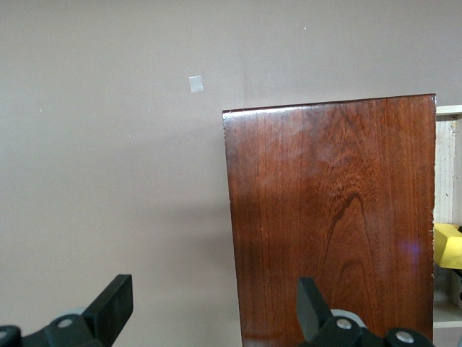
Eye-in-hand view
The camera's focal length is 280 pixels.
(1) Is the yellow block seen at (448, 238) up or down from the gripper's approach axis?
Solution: Move down.
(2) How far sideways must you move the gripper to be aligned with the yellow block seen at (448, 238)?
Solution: Close to 314 millimetres to the right.
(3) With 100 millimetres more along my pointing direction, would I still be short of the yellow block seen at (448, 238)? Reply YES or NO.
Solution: YES.
